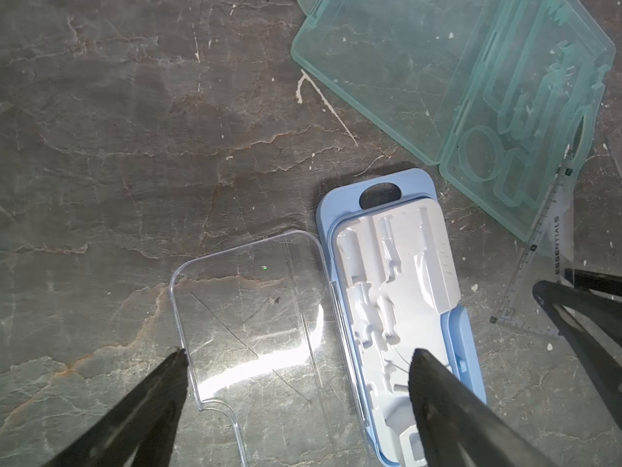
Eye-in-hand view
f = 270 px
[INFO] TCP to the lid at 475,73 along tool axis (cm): 22.4
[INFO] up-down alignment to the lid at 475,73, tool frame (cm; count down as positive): -9.1
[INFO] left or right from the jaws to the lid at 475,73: right
